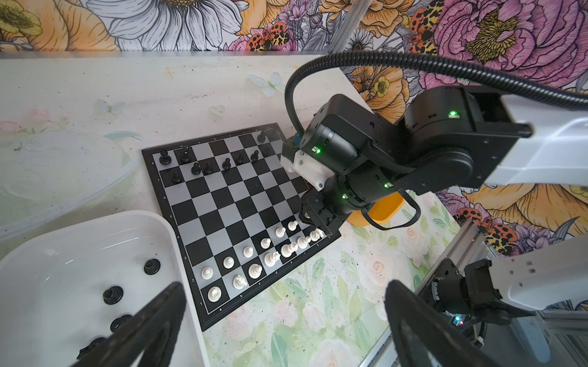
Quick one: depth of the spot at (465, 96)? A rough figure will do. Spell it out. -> Eighteen centimetres.
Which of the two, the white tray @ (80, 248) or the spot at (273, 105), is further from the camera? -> The spot at (273, 105).
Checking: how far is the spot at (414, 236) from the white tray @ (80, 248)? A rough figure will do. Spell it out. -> Sixty-four centimetres.
